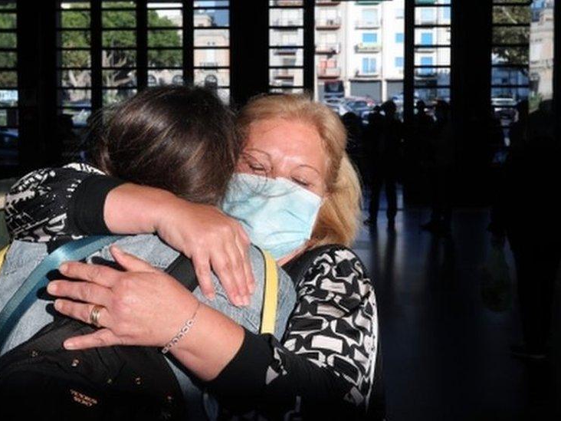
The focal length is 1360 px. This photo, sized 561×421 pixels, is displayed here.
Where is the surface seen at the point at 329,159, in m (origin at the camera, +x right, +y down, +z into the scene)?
(0.10, -0.10, 2.81)

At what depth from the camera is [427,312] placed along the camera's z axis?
11.8 meters

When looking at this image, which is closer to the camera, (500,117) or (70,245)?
(70,245)

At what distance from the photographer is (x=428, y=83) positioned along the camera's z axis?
2330cm

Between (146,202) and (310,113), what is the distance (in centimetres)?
65

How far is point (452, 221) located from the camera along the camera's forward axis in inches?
843

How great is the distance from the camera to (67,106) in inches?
949

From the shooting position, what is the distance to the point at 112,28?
24.4m

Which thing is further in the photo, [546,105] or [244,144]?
[546,105]

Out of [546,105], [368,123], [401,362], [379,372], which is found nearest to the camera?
[379,372]

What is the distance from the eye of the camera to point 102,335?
2.02 m

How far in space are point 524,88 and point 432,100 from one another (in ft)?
5.21

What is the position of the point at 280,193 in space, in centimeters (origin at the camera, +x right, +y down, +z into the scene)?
(0, -3, 260)

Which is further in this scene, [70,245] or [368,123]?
[368,123]

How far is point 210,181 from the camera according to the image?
7.66ft

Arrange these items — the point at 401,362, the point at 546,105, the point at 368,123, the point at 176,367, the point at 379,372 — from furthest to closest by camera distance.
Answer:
1. the point at 368,123
2. the point at 546,105
3. the point at 401,362
4. the point at 379,372
5. the point at 176,367

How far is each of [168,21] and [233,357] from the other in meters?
32.8

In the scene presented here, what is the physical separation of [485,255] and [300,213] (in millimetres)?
13872

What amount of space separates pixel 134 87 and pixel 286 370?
22293 mm

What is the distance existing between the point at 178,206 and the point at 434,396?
20.7 feet

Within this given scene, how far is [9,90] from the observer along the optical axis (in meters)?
24.9

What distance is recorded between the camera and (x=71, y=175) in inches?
93.6

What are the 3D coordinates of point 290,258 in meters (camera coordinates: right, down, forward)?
(0.02, 0.09, 2.65)
